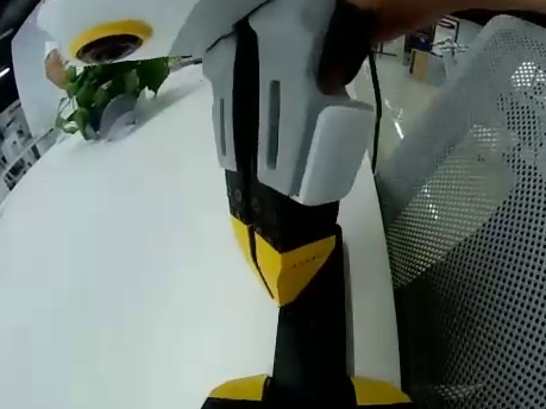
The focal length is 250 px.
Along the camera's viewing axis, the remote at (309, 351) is 100 millimeters out.
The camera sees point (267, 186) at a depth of 92 millimeters.
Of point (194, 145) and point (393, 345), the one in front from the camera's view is point (393, 345).
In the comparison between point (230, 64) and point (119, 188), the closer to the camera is point (230, 64).
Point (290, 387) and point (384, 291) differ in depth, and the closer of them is point (290, 387).
